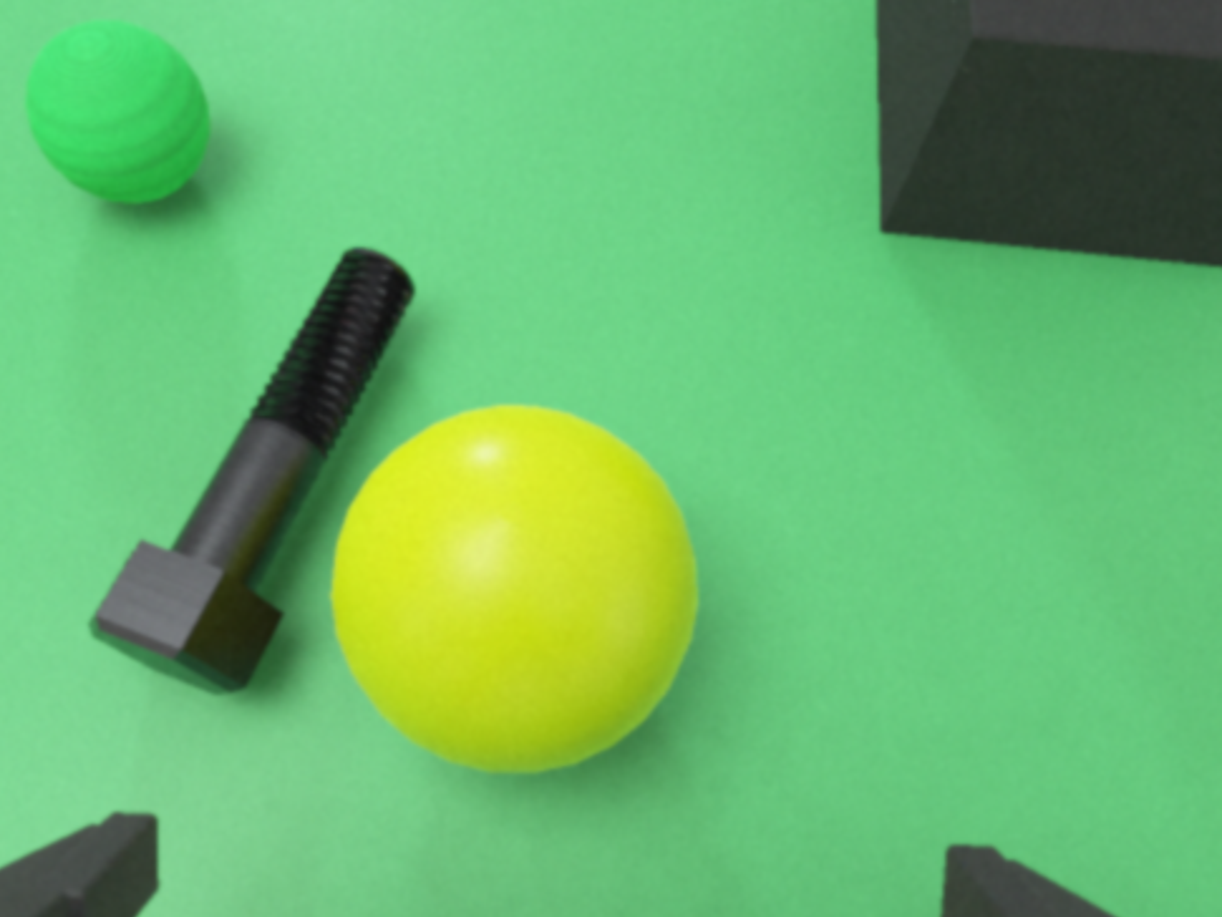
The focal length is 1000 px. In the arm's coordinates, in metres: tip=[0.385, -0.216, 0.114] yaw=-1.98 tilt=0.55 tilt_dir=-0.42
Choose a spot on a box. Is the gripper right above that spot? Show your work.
Box: pixel (1142, 34)
Spot straight below the gripper: (544, 893)
Gap right in the picture ≈ 0.117 m
Gap up in the picture ≈ 0.166 m
Picture right, in the arm's axes = (cos(yaw), sin(yaw)) = (cos(-1.98), sin(-1.98)) = (-0.398, -0.917)
Picture up, in the arm's axes = (-sin(yaw), cos(yaw)) = (0.917, -0.398)
Move = gap right × picture right + gap up × picture up = 0.117 × (-0.398, -0.917) + 0.166 × (0.917, -0.398) = (0.106, -0.173) m
Target = tip + move = (0.385, -0.216) + (0.106, -0.173) = (0.491, -0.389) m
Distance to move = √(0.106² + (-0.173)²) = 0.203 m
Lined up (within 0.02 m)? 0.203 ≥ 0.02, so no
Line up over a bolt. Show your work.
Bolt: pixel (255, 492)
Spot straight below the gripper: (544, 893)
Gap right in the picture ≈ -0.062 m
Gap up in the picture ≈ 0.072 m
Picture right, in the arm's axes = (cos(yaw), sin(yaw)) = (cos(-1.98), sin(-1.98)) = (-0.398, -0.917)
Picture up, in the arm's axes = (-sin(yaw), cos(yaw)) = (0.917, -0.398)
Move = gap right × picture right + gap up × picture up = -0.062 × (-0.398, -0.917) + 0.072 × (0.917, -0.398) = (0.091, 0.028) m
Target = tip + move = (0.385, -0.216) + (0.091, 0.028) = (0.476, -0.188) m
Distance to move = √(0.091² + 0.028²) = 0.095 m
Lined up to begin with (within 0.02 m)? 0.095 ≥ 0.02, so no
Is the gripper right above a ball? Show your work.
Ball: pixel (515, 588)
Spot straight below the gripper: (544, 893)
Gap right in the picture ≈ -0.006 m
Gap up in the picture ≈ 0.040 m
Picture right, in the arm's axes = (cos(yaw), sin(yaw)) = (cos(-1.98), sin(-1.98)) = (-0.398, -0.917)
Picture up, in the arm's axes = (-sin(yaw), cos(yaw)) = (0.917, -0.398)
Move = gap right × picture right + gap up × picture up = -0.006 × (-0.398, -0.917) + 0.040 × (0.917, -0.398) = (0.039, -0.010) m
Target = tip + move = (0.385, -0.216) + (0.039, -0.010) = (0.424, -0.226) m
Distance to move = √(0.039² + (-0.010)²) = 0.040 m
Lined up (within 0.02 m)? 0.040 ≥ 0.02, so no
